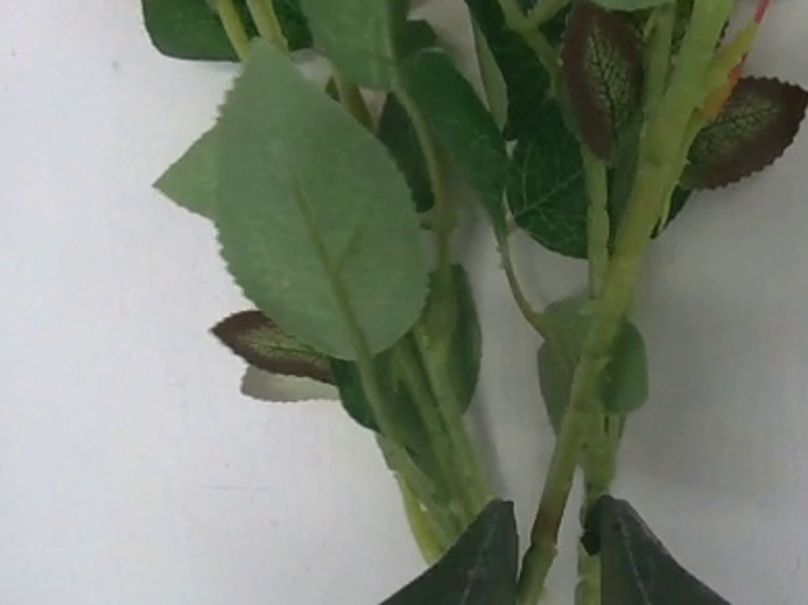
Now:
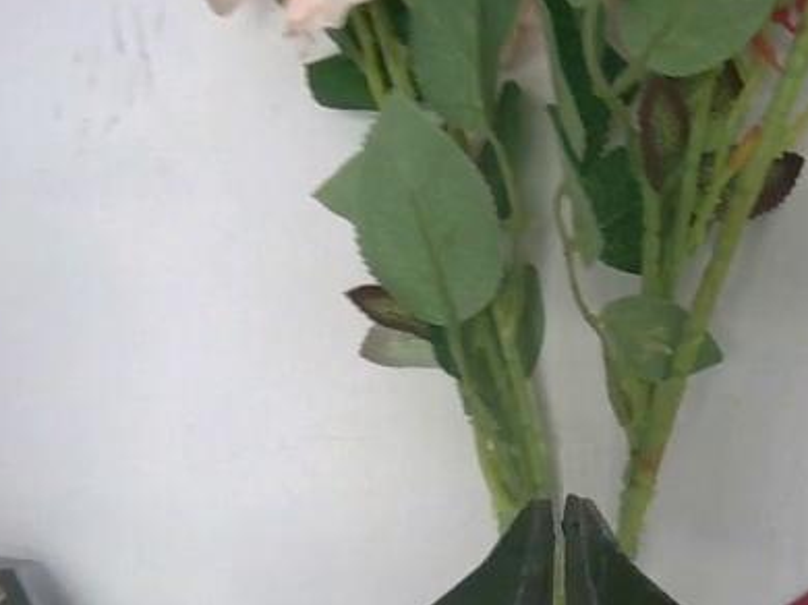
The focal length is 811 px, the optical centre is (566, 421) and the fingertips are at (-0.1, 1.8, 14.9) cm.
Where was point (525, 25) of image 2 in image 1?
out of view
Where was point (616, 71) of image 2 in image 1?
out of view
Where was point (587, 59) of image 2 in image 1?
out of view
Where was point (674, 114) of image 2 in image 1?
[619, 53]
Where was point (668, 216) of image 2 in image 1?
[620, 183]
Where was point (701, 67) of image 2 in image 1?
[655, 2]
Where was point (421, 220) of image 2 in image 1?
[311, 224]
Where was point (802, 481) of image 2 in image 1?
out of view
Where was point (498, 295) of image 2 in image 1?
[422, 316]
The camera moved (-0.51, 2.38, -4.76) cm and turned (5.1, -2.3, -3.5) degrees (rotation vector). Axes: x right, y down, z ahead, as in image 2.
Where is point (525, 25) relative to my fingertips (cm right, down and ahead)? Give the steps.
Match in image 1: out of view, so can't triangulate
Depth by eye ≈ 18.5 cm
Right of the camera = (x − centre x) × depth / focal length = (525 − 566) × 18.5 / 811 = -0.9 cm
Down from the camera = (y − centre y) × depth / focal length = (25 − 421) × 18.5 / 811 = -9.0 cm
From the fingertips = (right, down, depth) − fingertips = (-0.9, -9.0, 18.5) − (-0.1, 1.8, 14.9) = (-0.8, -10.8, 3.6) cm
Would the fingertips close on that exact spot? no
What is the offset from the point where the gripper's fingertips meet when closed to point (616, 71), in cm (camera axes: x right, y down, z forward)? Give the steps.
Match in image 1: out of view, so can't triangulate
Depth by eye ≈ 17.6 cm
Right of the camera = (x − centre x) × depth / focal length = (616 − 566) × 17.6 / 811 = 1.1 cm
Down from the camera = (y − centre y) × depth / focal length = (71 − 421) × 17.6 / 811 = -7.6 cm
From the fingertips = (right, down, depth) − fingertips = (1.1, -7.6, 17.6) − (-0.1, 1.8, 14.9) = (1.2, -9.4, 2.7) cm
Would the fingertips close on that exact spot? no
